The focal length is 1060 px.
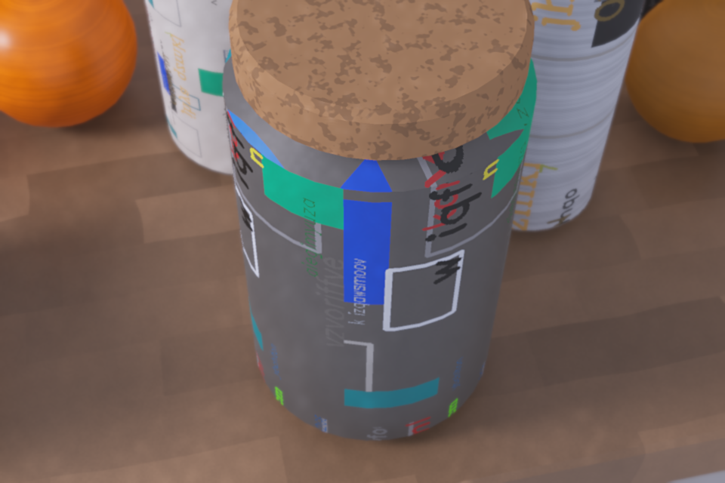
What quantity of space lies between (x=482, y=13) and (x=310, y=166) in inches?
2.07

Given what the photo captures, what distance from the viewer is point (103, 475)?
0.32 metres

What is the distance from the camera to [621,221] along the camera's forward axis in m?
0.39

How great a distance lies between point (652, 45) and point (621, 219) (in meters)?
0.06

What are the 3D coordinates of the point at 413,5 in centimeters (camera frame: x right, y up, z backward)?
(1.2, 5.4, -24.2)

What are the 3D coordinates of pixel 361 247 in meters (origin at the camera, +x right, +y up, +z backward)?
(0.000, -0.002, -0.248)

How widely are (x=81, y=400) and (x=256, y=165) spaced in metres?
0.13

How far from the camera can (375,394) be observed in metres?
0.30

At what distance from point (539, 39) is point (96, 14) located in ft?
0.54

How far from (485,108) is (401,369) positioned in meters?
0.09

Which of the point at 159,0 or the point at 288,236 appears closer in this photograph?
the point at 288,236

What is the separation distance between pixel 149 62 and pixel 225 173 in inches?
2.97

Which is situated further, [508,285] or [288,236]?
[508,285]

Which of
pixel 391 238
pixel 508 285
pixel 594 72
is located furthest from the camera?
pixel 508 285

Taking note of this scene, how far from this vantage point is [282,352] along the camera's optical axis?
0.30 m

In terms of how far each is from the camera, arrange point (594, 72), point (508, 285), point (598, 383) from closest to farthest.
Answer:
point (594, 72) < point (598, 383) < point (508, 285)

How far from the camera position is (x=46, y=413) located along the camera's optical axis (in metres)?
0.33

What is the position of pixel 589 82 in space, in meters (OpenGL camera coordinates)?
(0.069, 0.048, -0.323)

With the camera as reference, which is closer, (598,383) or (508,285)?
(598,383)

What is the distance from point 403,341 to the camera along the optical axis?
0.28 meters

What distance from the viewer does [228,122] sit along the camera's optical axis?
25.3cm

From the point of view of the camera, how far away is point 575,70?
0.32 m

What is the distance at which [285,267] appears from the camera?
0.27m
